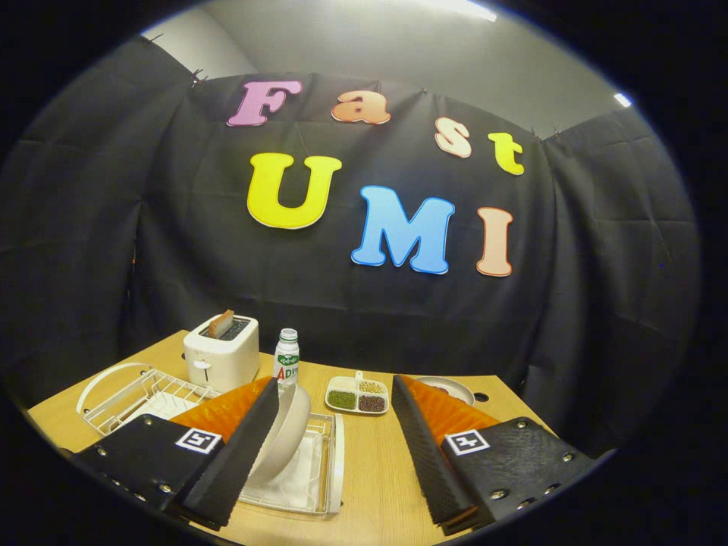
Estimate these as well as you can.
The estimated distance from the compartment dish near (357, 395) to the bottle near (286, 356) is 20 cm.
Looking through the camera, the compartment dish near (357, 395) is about 51 cm away.
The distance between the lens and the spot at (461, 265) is 83 cm.
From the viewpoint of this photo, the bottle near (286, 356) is 46 cm away.
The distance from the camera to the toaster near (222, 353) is 38 cm.
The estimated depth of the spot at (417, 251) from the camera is 82 cm.
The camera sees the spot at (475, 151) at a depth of 84 cm.
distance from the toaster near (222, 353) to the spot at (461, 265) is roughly 78 cm
